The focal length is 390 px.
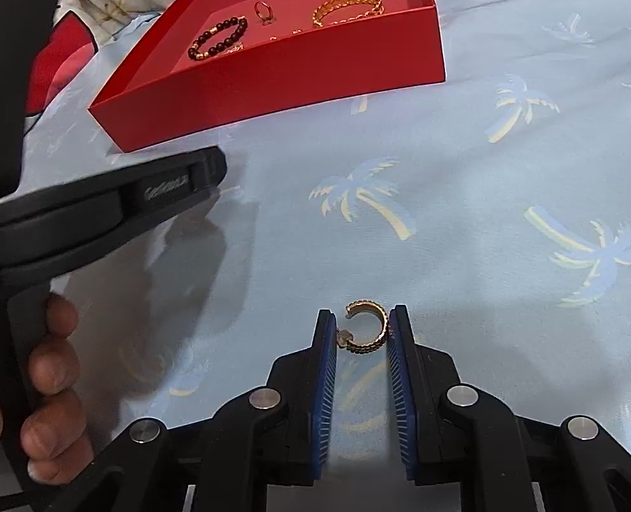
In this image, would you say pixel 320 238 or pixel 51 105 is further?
pixel 51 105

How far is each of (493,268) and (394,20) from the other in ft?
0.435

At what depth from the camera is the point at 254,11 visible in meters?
0.345

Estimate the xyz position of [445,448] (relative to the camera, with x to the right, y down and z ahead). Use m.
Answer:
(0.025, 0.039, 0.069)

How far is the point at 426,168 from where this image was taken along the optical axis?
0.542 ft

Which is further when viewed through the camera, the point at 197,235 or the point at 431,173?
the point at 197,235

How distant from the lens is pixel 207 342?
15.0 cm

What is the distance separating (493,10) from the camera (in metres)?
0.226

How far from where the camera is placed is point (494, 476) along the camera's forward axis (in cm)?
5.5

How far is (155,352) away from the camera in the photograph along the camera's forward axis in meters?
0.155

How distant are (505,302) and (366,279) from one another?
50 mm

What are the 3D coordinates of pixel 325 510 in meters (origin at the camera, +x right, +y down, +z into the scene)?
(0.001, 0.077, 0.101)

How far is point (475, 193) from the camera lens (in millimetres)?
148

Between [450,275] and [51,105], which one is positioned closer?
[450,275]

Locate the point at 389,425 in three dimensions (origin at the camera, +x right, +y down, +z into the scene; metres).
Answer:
(0.021, 0.052, 0.111)

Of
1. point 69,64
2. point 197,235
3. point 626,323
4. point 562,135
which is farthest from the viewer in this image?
point 69,64

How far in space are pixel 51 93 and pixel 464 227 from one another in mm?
614

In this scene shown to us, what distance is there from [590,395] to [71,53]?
2.269 feet

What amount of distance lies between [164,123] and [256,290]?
0.158m

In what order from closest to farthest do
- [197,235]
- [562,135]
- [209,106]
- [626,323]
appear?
[626,323]
[562,135]
[197,235]
[209,106]

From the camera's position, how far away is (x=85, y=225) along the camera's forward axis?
86 mm

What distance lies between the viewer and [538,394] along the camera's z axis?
0.099m

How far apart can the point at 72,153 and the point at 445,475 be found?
391mm
